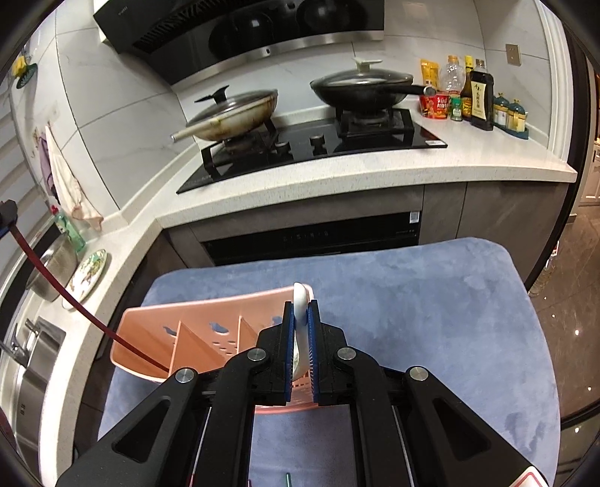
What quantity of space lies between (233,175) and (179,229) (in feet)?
0.688

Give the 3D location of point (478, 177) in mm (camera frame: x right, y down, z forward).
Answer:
(404, -169, 396)

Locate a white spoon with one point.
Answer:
[300, 318]

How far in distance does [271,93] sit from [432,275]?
0.655 metres

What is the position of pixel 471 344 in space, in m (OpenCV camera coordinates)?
(0.205, 0.112, 0.207)

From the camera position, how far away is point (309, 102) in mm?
822

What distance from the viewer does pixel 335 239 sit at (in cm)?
58.0

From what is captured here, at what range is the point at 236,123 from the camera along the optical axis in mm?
565

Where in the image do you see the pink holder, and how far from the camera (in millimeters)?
[195, 337], 195 millimeters

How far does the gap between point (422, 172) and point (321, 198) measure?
225mm

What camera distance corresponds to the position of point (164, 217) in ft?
1.750

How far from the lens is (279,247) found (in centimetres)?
61.1

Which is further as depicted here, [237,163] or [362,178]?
[237,163]

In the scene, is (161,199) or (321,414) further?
(161,199)

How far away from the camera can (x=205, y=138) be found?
0.609 metres

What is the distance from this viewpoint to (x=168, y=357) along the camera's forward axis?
20.9 centimetres

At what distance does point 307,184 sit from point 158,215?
16.13 inches

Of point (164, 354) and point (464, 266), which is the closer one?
point (164, 354)

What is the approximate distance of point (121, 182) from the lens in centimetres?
53.6
